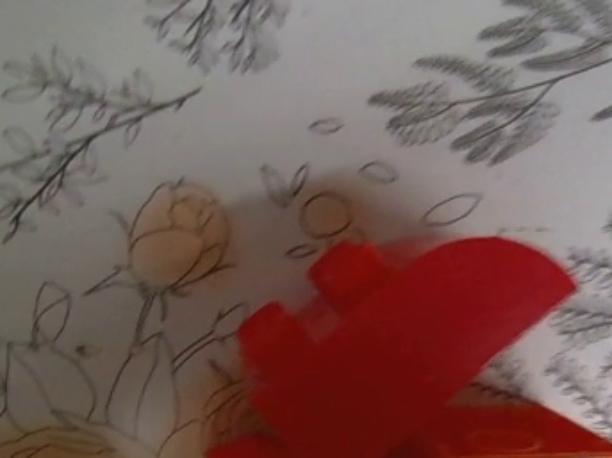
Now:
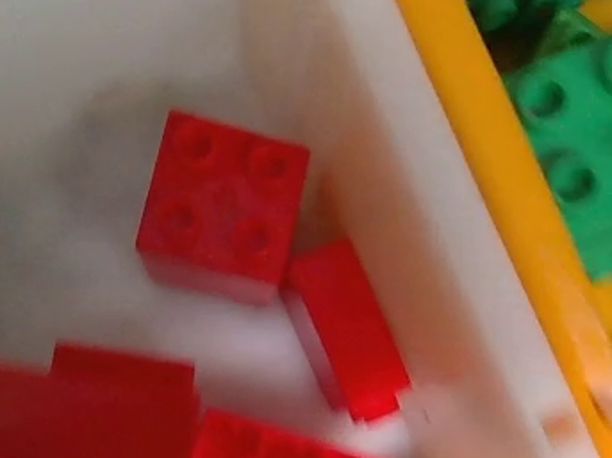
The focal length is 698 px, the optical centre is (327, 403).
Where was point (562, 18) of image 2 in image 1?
out of view
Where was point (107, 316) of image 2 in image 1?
out of view
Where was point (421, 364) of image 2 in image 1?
out of view
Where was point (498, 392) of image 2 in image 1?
out of view
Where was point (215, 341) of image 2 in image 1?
out of view
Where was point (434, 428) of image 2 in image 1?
out of view
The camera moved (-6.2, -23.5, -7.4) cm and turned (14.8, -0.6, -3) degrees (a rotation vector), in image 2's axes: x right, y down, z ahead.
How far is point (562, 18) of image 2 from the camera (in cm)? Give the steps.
Match in image 1: out of view, so can't triangulate
Estimated depth ≈ 16.9 cm
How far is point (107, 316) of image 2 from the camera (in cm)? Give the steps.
Match in image 1: out of view, so can't triangulate
Estimated depth ≈ 18.3 cm
